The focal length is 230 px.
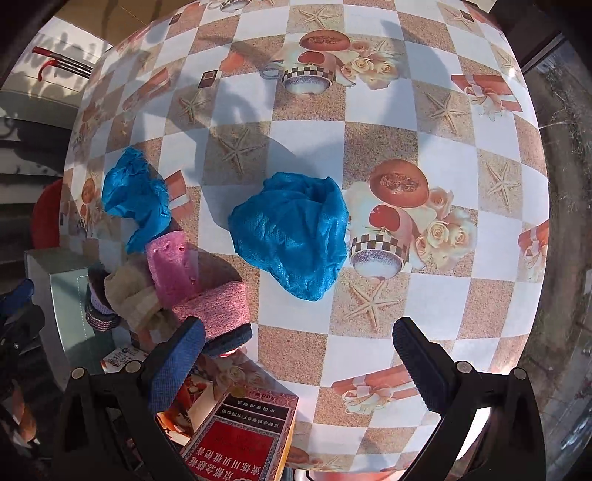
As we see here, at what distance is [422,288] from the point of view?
17.8 centimetres

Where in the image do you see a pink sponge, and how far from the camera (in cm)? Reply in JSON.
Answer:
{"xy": [174, 266], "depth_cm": 19.2}

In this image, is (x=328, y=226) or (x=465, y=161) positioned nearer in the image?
(x=328, y=226)

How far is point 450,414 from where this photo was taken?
1.63 inches

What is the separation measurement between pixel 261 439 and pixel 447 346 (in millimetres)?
194

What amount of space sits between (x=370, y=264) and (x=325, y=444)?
0.237 metres

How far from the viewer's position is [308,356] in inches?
7.98

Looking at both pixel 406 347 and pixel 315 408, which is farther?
pixel 315 408

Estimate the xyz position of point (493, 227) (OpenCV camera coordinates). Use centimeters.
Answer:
(18.6, -2.4, 15.8)

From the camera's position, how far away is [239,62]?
177mm

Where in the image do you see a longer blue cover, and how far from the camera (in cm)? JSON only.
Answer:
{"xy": [137, 200], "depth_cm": 18.2}

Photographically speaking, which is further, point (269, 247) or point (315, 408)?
point (315, 408)

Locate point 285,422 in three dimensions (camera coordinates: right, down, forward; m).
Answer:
(-0.012, 0.157, 0.169)

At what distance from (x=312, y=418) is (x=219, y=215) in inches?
9.53

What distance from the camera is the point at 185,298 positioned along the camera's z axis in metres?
0.193

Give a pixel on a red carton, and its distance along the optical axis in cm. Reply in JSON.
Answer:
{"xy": [244, 437], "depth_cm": 14.4}

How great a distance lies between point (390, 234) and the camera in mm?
178

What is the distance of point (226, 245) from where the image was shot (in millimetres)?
203

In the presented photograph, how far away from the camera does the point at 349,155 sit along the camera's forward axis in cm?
17.6

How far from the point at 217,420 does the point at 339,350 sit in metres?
0.134

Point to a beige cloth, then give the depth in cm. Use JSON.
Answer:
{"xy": [130, 296], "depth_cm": 18.0}

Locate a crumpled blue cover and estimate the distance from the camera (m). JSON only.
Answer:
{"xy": [292, 229], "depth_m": 0.141}
